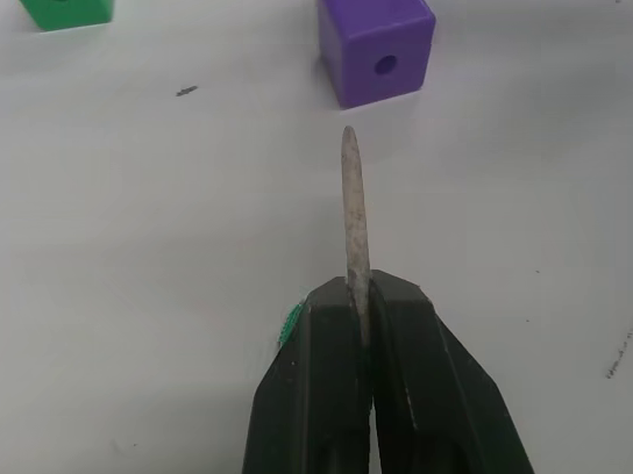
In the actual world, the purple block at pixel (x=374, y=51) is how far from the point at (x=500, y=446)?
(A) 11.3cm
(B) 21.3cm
(A)
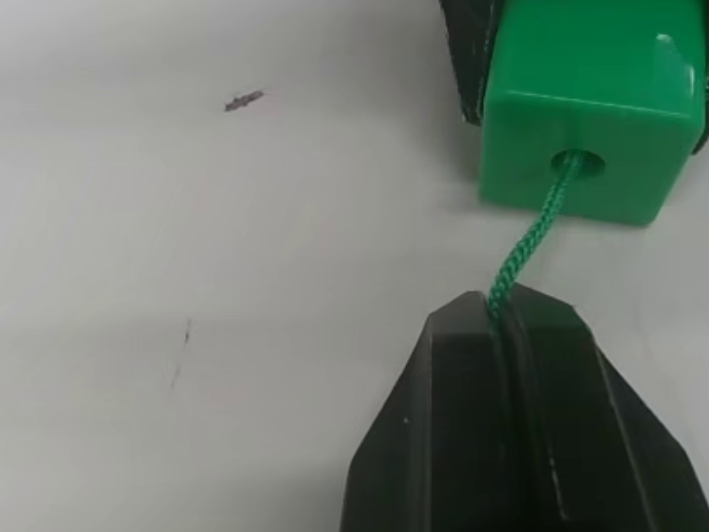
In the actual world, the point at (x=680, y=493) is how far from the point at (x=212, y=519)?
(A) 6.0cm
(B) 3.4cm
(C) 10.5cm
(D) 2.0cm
(A)
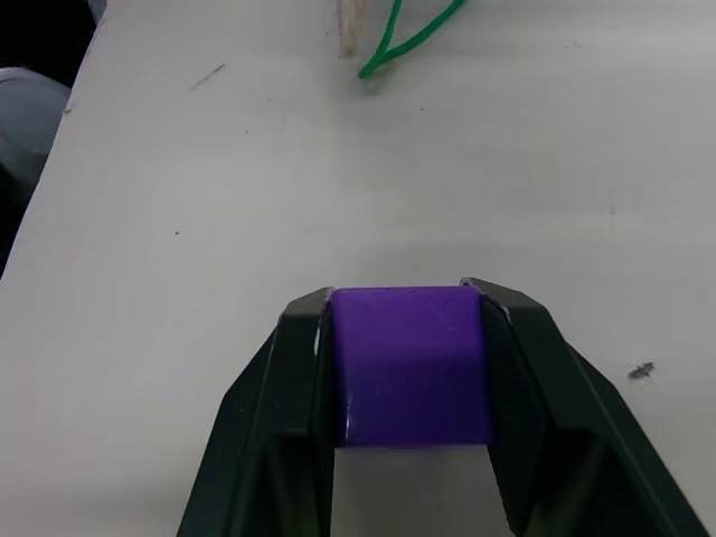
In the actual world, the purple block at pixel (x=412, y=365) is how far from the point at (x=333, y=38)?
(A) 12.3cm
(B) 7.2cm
(A)
